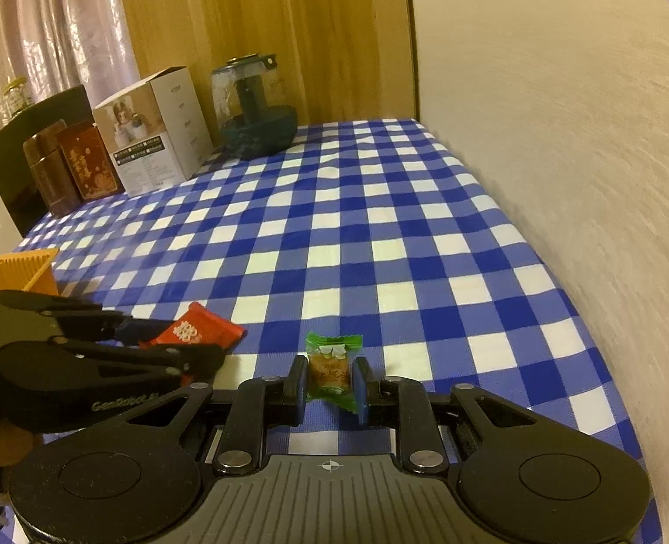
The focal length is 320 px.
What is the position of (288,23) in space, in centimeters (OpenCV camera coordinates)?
(-7.7, -42.8, 43.8)

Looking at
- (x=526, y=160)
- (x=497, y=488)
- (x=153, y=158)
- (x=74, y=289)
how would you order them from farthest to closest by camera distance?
(x=153, y=158)
(x=74, y=289)
(x=526, y=160)
(x=497, y=488)

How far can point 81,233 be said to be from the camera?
1.388 feet

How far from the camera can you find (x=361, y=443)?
15.4 cm

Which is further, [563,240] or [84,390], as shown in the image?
[563,240]

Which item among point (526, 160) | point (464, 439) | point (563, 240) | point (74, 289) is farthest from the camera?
point (74, 289)

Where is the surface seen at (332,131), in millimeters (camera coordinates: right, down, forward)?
(-2, -246, 538)

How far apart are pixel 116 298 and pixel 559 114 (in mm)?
426

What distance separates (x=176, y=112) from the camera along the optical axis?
437mm

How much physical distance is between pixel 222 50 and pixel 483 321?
22.85 inches

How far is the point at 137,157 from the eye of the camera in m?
0.44

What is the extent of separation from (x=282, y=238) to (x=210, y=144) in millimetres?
374

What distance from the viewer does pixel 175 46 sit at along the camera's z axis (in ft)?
1.43

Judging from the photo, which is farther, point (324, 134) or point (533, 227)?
point (324, 134)

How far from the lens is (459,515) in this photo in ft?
0.13

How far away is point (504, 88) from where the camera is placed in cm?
24.8

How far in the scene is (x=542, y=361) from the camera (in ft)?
0.55

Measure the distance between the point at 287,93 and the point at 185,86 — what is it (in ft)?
0.60

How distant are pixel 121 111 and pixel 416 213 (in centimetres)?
45.8

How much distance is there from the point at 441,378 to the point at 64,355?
7.67 inches

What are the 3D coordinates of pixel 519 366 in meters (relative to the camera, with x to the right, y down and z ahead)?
(0.114, 0.056, 0.171)

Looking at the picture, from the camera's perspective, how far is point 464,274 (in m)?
0.24

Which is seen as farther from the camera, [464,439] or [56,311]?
[56,311]
